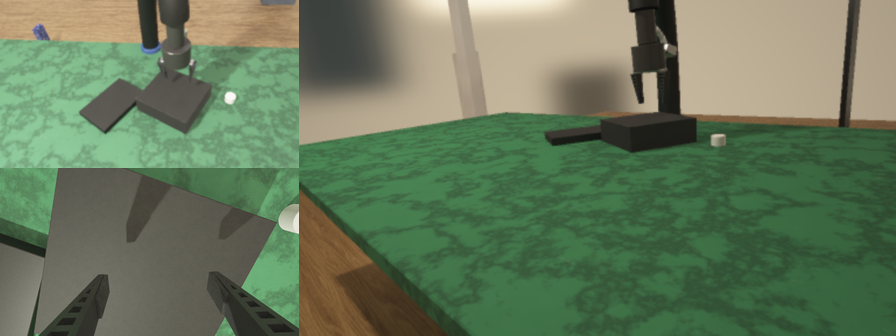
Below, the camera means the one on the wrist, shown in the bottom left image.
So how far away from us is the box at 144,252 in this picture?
15.6 centimetres
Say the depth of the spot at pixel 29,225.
20.2 centimetres
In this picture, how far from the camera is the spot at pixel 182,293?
17.2 centimetres
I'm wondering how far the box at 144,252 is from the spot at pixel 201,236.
5.2 centimetres
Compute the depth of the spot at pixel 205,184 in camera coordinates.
19.7 centimetres
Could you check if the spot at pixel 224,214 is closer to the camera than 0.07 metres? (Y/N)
N
